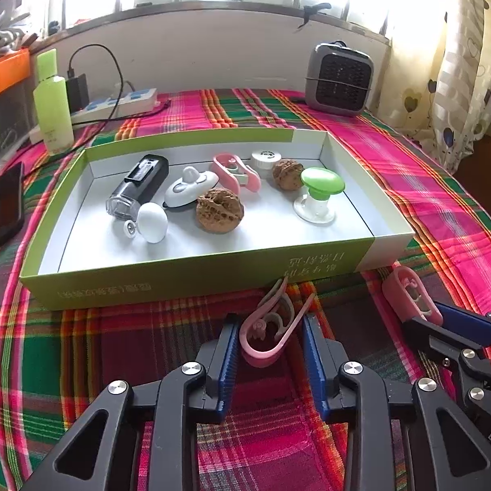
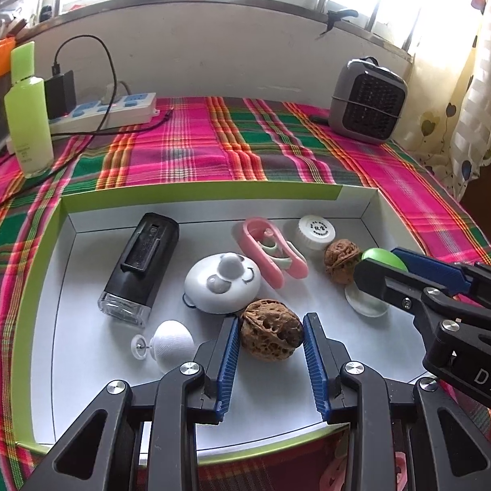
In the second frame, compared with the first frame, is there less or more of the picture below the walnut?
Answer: less
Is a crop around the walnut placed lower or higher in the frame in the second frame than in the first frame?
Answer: lower
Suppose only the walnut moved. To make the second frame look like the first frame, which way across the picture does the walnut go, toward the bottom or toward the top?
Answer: toward the top
